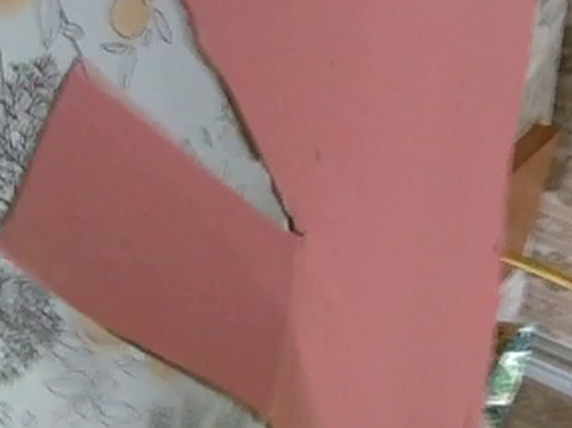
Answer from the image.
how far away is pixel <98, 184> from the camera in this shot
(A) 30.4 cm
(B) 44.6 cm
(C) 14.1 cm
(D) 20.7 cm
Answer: (D) 20.7 cm
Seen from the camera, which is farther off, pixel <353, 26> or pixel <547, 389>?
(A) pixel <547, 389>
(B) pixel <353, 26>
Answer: (A) pixel <547, 389>
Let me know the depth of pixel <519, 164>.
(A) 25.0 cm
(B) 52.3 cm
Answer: (B) 52.3 cm
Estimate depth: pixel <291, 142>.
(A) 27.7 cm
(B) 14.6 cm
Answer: (A) 27.7 cm
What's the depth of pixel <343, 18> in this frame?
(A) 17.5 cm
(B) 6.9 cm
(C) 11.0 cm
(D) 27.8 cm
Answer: (D) 27.8 cm
